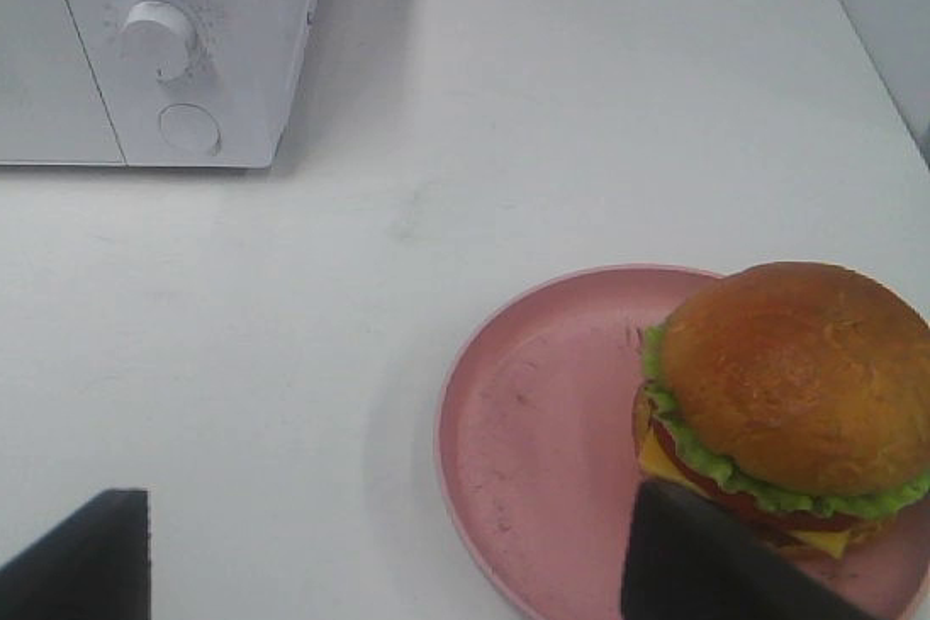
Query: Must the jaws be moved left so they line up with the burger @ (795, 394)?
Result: No
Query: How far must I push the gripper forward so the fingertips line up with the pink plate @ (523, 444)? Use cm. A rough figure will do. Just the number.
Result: 25
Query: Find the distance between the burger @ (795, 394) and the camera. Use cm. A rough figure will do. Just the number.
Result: 30
